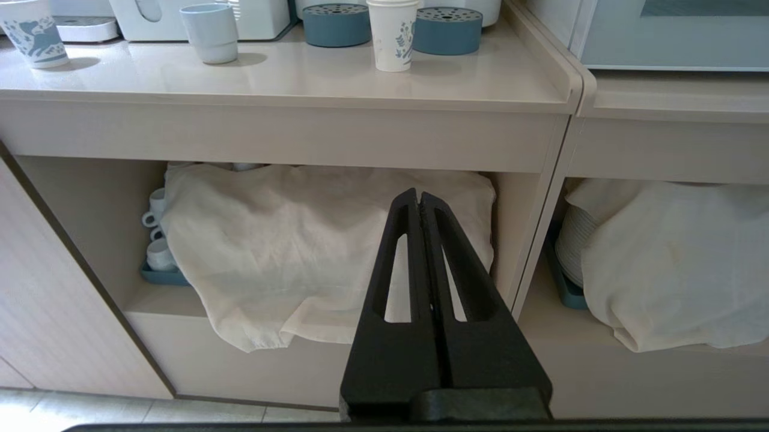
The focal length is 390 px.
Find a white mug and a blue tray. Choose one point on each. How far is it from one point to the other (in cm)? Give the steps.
White mug: pixel (151, 218), depth ≈ 91.6 cm
Blue tray: pixel (569, 291), depth ≈ 84.4 cm
Gap in the image plane ≈ 96.2 cm
Depth gap = 91.6 - 84.4 = 7.2 cm
Total distance = sqrt(gap in the image plane^2 + depth gap^2) = sqrt(96.2^2 + 7.2^2) = 96.5 cm
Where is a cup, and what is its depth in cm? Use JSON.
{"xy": [27, 24], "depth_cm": 56.2}
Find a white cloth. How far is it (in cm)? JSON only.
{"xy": [273, 227], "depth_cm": 80.5}
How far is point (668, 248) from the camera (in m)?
0.72
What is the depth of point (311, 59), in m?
0.62
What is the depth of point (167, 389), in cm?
103.5
